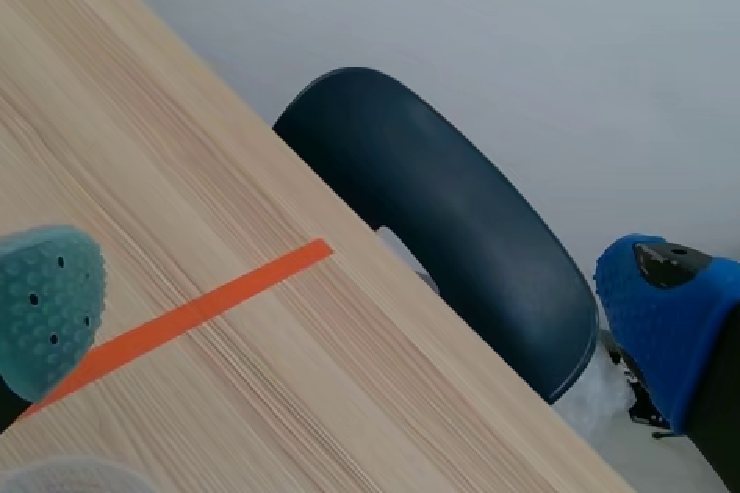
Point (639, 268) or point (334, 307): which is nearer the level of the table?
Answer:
It's point (334, 307).
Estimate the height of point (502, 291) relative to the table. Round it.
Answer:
Its height is 0.02 m.
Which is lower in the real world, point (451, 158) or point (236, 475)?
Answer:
It's point (236, 475).
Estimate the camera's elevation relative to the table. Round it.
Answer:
The camera is at 0.38 m.
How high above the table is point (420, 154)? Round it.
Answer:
It's 0.05 m up.
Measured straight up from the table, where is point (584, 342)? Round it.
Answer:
It's 0.05 m up.
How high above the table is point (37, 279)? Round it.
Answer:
Its height is 0.29 m.
